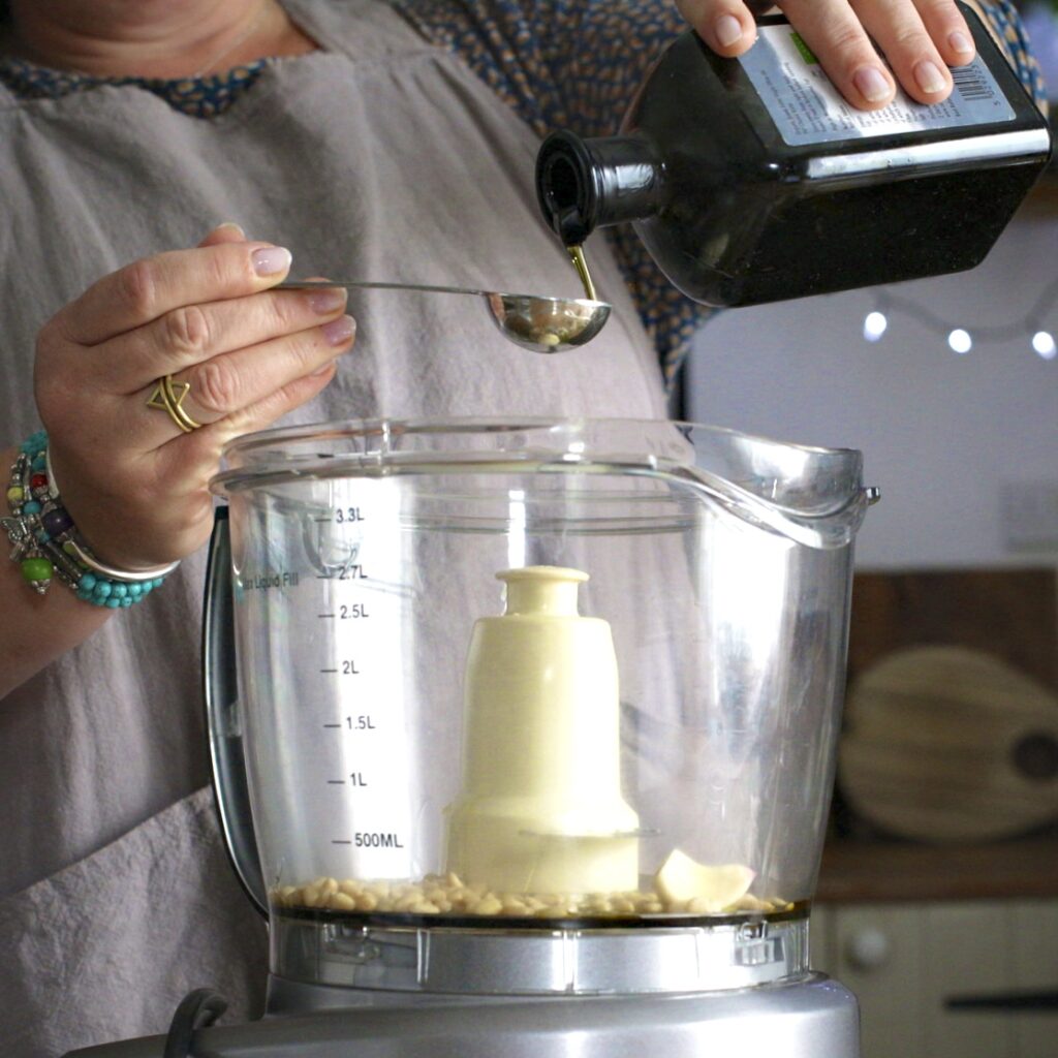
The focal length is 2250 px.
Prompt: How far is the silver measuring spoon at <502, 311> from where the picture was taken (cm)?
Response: Roughly 75.9 cm from the viewpoint.

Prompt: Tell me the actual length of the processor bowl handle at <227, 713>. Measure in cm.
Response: Around 13.5 cm, longest side.

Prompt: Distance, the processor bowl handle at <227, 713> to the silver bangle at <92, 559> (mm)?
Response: The distance is about 69 mm.

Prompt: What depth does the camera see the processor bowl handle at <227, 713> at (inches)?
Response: It's 29.2 in away.

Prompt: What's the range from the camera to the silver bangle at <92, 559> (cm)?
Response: About 75.1 cm from the camera.

